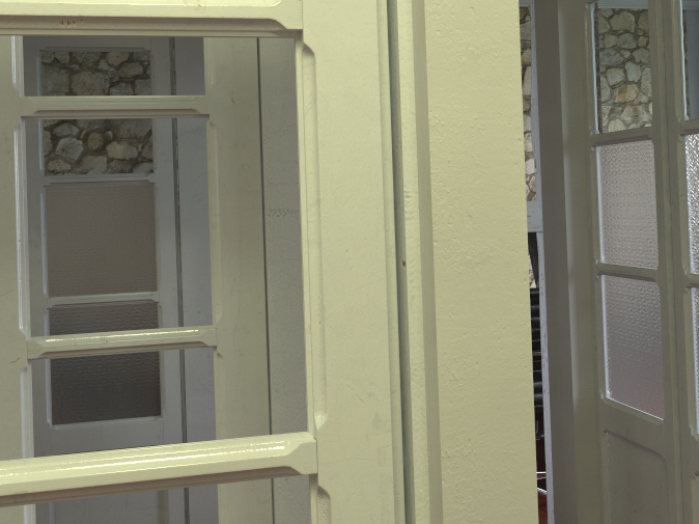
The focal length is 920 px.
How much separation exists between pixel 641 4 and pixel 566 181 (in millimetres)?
643

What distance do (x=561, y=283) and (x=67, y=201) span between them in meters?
1.71

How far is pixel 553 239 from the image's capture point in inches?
127

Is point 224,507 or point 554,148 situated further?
point 554,148

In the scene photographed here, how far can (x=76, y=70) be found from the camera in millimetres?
3103

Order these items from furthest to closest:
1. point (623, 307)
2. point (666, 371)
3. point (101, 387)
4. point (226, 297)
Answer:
point (101, 387) → point (623, 307) → point (666, 371) → point (226, 297)

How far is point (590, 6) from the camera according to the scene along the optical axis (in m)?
3.04

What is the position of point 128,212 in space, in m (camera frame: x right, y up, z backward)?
(-0.77, 0.17, -3.17)

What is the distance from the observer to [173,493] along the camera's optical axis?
10.7 feet

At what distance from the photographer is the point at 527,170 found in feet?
21.8

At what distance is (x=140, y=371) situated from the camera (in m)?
3.22

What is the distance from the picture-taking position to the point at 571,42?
3.08m

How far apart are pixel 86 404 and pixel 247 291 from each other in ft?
5.40

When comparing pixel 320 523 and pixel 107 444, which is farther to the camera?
pixel 107 444

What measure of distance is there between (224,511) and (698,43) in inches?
69.2

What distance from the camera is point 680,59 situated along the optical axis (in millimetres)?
2576

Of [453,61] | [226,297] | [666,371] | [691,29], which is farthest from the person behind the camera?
[666,371]

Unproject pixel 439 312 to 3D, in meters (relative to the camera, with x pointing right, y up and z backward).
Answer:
(0.09, -0.05, -0.90)

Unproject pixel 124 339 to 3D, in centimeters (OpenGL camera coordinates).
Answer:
(-41, -14, -171)

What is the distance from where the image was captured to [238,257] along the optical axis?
1748mm

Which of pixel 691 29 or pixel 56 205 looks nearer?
pixel 691 29

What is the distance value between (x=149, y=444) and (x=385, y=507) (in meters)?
2.43

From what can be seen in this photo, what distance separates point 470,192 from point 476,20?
0.17 m
